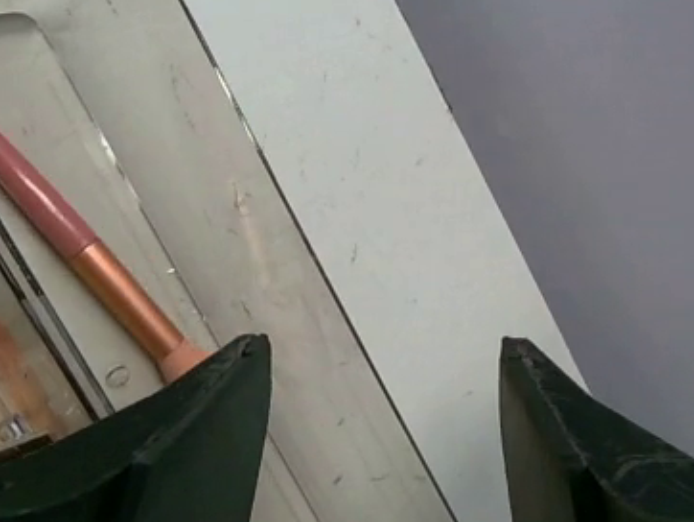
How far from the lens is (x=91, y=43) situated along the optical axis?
23.8cm

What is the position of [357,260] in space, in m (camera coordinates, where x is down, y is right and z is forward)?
(0.000, 0.005, 0.322)

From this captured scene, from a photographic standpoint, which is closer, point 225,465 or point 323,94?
point 225,465

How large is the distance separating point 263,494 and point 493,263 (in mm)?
193

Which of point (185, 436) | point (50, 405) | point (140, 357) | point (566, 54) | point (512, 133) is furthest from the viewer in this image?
point (512, 133)

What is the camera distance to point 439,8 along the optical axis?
0.433 m

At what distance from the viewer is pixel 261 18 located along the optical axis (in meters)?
0.319

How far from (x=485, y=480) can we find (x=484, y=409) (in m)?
0.033

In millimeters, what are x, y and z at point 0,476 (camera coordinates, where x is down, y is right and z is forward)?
(23, -36, 81)

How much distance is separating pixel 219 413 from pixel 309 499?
0.167 m

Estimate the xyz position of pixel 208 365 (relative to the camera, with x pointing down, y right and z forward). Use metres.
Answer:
(0.017, -0.022, 0.125)

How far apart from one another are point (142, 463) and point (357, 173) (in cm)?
26.0

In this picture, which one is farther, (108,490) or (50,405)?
(50,405)

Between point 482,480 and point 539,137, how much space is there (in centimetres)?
20.3

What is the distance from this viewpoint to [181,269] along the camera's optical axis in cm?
25.8

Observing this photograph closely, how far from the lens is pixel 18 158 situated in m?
0.222

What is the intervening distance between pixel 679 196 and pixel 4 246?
0.358 m

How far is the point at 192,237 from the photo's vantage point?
0.854ft

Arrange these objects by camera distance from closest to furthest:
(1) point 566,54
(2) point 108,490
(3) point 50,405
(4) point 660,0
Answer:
(2) point 108,490
(3) point 50,405
(4) point 660,0
(1) point 566,54

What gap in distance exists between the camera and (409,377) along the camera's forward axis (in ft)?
1.069

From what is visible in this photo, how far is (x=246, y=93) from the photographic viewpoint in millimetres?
302

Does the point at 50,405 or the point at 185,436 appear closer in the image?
the point at 185,436

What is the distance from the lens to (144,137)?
0.246 m
